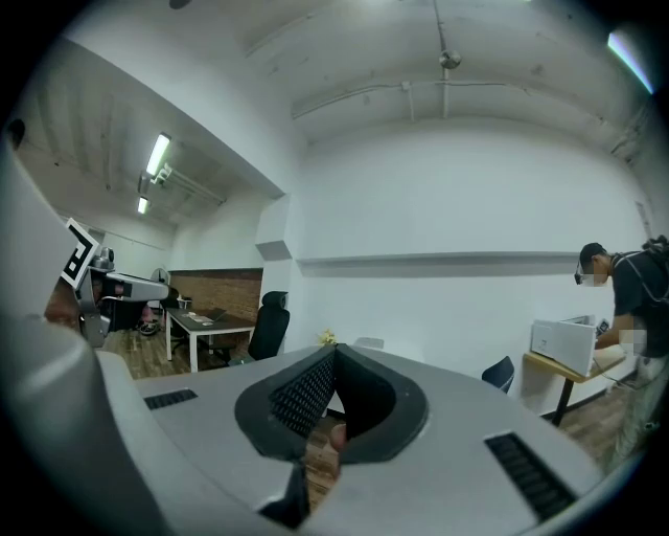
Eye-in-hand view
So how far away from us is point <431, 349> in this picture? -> 996 mm.
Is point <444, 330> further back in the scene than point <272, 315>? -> No.
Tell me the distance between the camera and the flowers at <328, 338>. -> 1167 mm.
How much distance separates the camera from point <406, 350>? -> 1065 mm.
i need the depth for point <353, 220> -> 1293 mm.
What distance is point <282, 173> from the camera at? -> 1401 mm.
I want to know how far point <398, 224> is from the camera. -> 1131 mm.
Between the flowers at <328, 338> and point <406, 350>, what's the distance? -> 603 mm.
